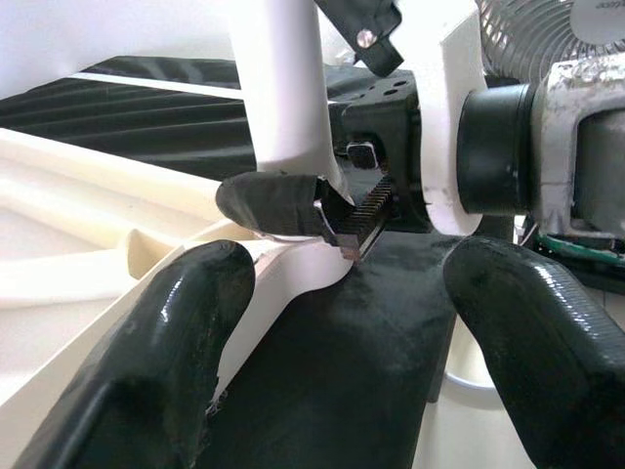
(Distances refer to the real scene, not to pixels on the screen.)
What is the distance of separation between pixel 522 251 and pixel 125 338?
0.247 feet

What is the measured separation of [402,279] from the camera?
0.738 feet

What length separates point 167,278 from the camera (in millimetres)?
74

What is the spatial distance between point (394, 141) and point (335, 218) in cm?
3.4

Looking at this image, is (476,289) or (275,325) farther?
(275,325)

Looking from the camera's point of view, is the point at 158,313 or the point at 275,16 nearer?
the point at 158,313

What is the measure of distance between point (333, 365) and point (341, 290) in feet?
0.16

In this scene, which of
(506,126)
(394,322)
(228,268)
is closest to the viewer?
(228,268)

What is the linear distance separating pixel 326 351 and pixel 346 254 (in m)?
0.07

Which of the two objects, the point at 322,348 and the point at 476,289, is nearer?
the point at 476,289

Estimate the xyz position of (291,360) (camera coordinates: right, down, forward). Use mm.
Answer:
(-11, 60, 192)

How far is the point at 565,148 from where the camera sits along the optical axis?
4.18 inches

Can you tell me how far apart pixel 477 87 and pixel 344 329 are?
0.418 feet

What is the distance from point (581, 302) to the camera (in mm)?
65

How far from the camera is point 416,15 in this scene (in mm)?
113

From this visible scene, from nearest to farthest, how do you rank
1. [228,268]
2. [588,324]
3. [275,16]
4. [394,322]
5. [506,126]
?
1. [588,324]
2. [228,268]
3. [506,126]
4. [275,16]
5. [394,322]

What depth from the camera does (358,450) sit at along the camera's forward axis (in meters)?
0.15

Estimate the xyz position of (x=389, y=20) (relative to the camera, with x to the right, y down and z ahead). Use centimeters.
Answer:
(2.3, -6.5, 12.0)

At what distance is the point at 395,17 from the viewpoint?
11.9 centimetres

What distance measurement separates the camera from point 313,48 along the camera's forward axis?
16.7 centimetres

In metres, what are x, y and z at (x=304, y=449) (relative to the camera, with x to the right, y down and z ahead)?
(-0.004, 0.085, 0.157)

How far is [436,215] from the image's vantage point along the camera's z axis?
13.7cm

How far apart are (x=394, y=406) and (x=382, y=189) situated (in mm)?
91
